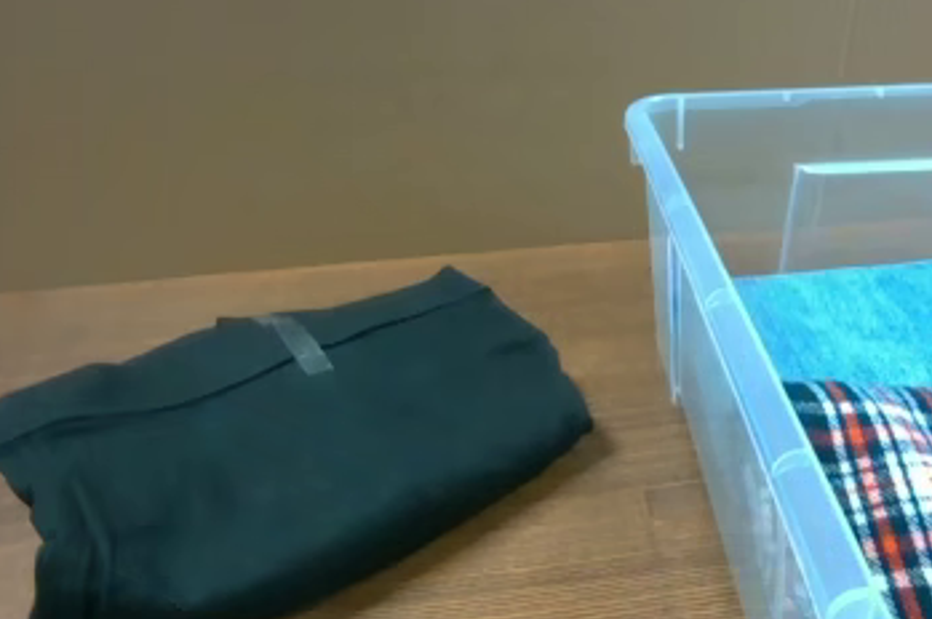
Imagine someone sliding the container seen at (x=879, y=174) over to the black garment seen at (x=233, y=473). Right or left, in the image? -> left
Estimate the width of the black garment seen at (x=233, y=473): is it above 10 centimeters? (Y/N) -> Y.
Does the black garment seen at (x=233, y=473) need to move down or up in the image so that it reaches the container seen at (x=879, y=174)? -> up
